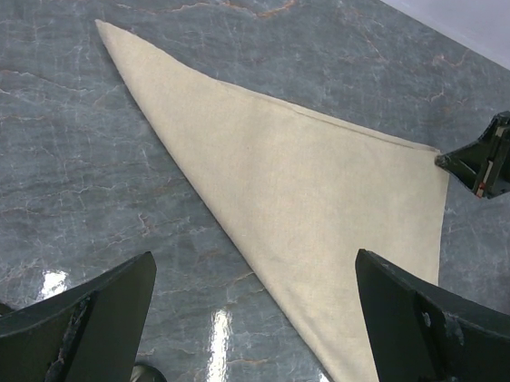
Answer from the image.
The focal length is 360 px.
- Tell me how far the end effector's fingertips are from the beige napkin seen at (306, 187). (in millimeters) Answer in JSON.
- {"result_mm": 292}
